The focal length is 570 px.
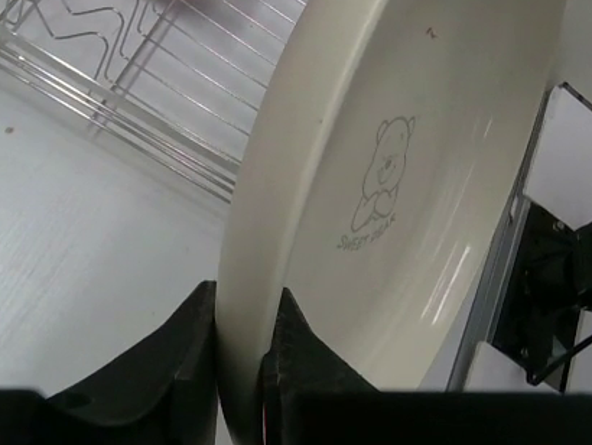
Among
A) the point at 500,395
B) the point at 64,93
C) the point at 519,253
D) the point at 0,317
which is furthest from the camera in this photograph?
the point at 519,253

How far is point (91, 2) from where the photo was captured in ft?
1.73

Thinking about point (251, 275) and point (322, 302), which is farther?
point (322, 302)

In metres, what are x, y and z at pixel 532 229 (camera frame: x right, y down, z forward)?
(0.281, 0.008, 0.690)

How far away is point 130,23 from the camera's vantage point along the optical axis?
541 mm

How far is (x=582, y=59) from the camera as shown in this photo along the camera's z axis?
0.76m

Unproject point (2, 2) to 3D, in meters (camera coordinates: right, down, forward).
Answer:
(-0.262, -0.196, 0.492)

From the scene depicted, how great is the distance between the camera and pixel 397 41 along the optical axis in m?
0.17

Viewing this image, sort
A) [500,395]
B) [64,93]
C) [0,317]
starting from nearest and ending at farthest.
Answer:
[500,395] < [0,317] < [64,93]

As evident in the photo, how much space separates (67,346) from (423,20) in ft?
1.23

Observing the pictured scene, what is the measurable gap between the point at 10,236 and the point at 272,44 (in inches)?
13.11

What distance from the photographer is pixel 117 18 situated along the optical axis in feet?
1.76

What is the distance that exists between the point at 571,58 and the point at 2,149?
69.7cm

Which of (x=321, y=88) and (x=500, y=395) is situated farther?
(x=321, y=88)

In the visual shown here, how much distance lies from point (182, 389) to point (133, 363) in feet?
0.05

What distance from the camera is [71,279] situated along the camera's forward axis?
0.45 meters

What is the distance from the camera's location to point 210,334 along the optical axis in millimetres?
110

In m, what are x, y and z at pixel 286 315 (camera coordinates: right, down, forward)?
(-0.002, 0.019, 0.118)

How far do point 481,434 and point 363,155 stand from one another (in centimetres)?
14.8

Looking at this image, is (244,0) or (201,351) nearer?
(201,351)

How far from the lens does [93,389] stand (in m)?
0.08

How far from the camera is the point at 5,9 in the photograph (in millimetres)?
486

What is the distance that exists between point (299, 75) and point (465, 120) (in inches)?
5.92
